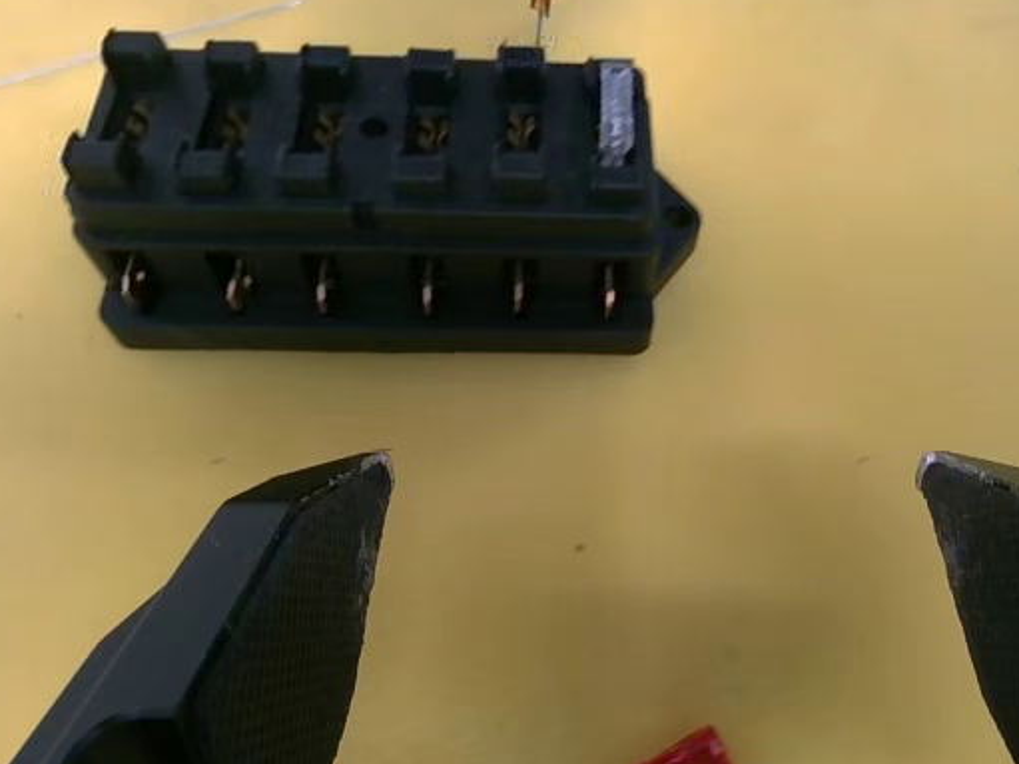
**To pick up the black fuse box, how wide is it across?
A: 0.024 m
B: 0.047 m**
B

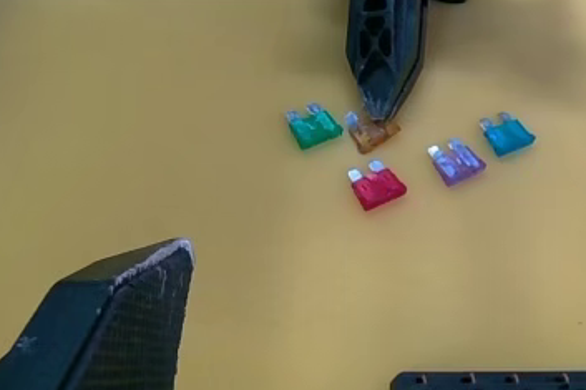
**To pick up the red fuse, how wide is it across? (Unit: meters)**
0.017 m

